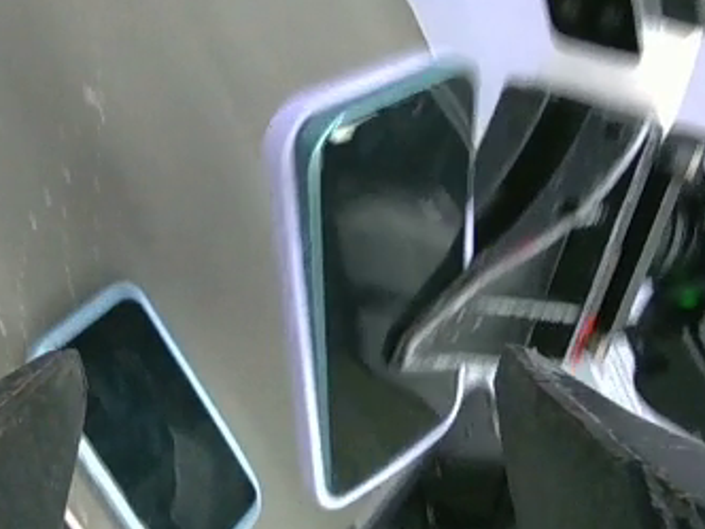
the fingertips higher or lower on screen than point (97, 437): higher
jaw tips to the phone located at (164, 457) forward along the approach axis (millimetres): 121
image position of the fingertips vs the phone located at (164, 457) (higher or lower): higher
